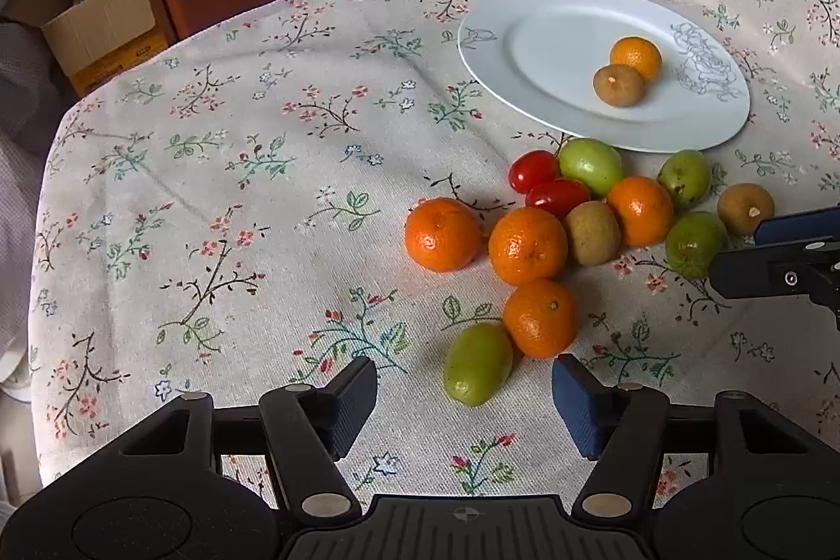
1. What's the camera's distance to the tangerine at x=443, y=228?
A) 193 millimetres B) 60 millimetres C) 107 millimetres
A)
2. What would you say the width of the tangerine at x=443, y=228 is? Roughly is fine.
32 millimetres.
3. Which of the floral cloth or the oval green fruit at x=696, y=237 is the shorter distance from the camera?
A) the floral cloth B) the oval green fruit
B)
